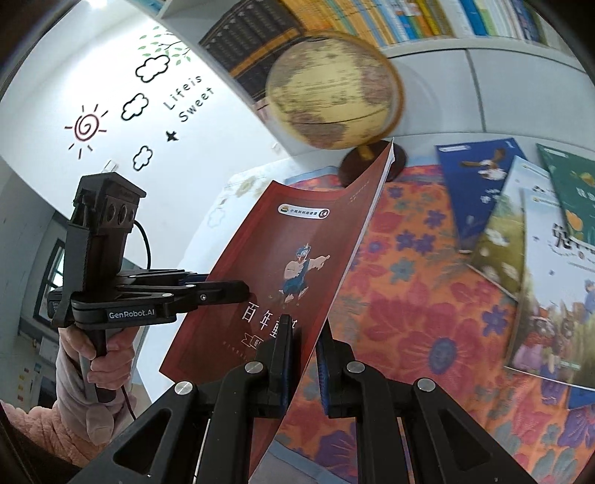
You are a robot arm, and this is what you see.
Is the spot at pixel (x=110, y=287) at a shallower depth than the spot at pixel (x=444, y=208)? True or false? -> True.
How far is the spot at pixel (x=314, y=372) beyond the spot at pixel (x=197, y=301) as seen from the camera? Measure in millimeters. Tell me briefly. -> by 100 millimetres
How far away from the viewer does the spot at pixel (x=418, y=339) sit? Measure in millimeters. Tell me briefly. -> 211 millimetres or so.
